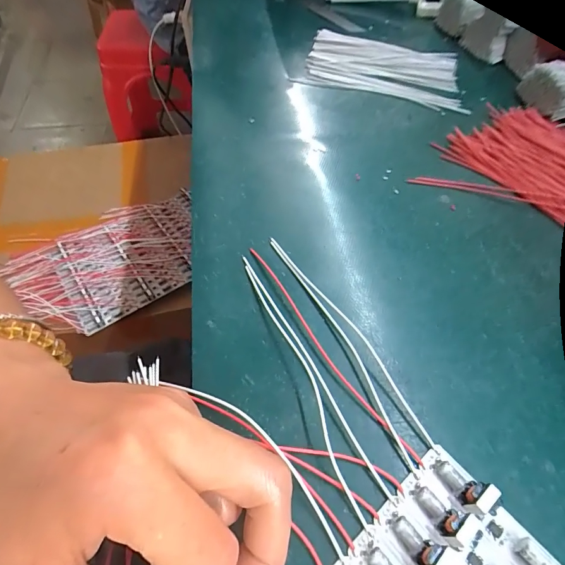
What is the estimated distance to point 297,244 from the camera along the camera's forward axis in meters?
0.227

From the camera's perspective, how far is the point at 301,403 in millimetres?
170

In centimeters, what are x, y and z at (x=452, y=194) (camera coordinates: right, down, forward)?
(12.4, -6.5, 26.2)

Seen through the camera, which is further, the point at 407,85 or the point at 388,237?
the point at 407,85

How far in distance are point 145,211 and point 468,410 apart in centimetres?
59.5

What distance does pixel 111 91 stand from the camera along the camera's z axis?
3.695ft

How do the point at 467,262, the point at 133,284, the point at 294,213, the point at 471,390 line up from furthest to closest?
the point at 133,284
the point at 294,213
the point at 467,262
the point at 471,390

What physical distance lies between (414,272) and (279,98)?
7.85 inches

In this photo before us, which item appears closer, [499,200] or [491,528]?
[491,528]

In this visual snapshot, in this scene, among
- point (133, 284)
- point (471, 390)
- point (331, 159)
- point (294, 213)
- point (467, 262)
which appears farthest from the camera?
point (133, 284)

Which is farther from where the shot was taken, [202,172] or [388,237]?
[202,172]

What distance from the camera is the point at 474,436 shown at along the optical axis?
16.5 cm

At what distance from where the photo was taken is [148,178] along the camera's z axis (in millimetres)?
750

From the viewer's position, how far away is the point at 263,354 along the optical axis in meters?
0.184

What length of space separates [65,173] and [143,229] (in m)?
0.312

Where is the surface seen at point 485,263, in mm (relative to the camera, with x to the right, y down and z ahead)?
(125, -12, 221)

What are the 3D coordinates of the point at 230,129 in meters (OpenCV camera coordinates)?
(-0.043, -0.129, 0.302)

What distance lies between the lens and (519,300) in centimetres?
20.9

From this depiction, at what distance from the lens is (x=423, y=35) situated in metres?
0.445

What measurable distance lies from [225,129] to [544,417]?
29.0 cm

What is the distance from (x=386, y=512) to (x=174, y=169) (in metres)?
0.716

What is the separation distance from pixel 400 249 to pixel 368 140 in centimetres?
11.9

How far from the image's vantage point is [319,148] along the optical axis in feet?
0.940
